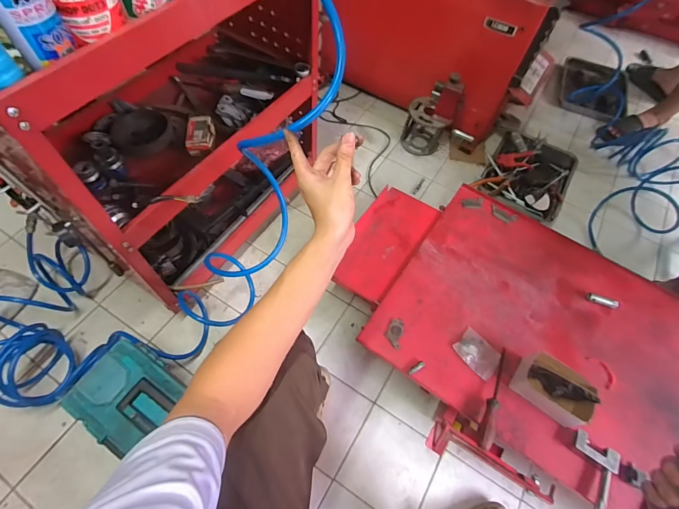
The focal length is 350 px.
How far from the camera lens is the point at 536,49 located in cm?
105.3

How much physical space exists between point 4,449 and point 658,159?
214.6cm

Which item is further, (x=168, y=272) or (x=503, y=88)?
(x=503, y=88)

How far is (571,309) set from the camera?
2.902 feet

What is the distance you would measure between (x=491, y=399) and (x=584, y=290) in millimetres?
405

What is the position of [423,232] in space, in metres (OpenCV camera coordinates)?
(0.233, -0.061, 0.985)

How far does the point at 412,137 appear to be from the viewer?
1.415m

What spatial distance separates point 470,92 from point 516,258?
646 mm

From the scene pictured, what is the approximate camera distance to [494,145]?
1.392m

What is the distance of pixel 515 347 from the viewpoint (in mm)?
826

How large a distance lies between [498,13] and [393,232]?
0.737 m

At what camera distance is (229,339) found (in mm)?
407

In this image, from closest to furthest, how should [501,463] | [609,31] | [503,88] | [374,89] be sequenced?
1. [501,463]
2. [503,88]
3. [374,89]
4. [609,31]

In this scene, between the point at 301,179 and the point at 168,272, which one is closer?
the point at 301,179

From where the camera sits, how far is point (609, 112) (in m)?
1.447

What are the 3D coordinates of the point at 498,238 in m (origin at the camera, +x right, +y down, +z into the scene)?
(0.443, -0.045, 0.988)

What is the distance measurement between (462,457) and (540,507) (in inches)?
7.07

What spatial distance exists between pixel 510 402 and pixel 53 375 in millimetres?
1089

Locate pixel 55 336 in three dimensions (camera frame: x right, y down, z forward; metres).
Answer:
(-0.713, 0.205, 0.888)

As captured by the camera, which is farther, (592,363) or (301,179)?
(592,363)

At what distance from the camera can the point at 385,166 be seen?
131.8 centimetres

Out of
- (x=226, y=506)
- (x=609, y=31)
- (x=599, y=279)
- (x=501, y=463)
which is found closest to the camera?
(x=226, y=506)

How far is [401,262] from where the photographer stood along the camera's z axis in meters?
0.926
